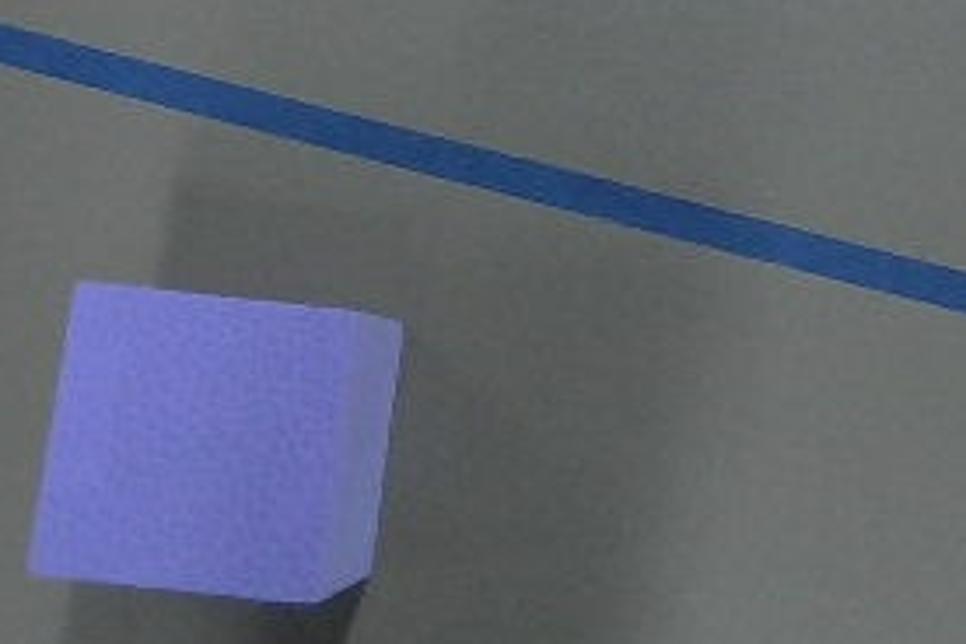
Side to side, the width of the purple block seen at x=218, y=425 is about 7.3 centimetres.
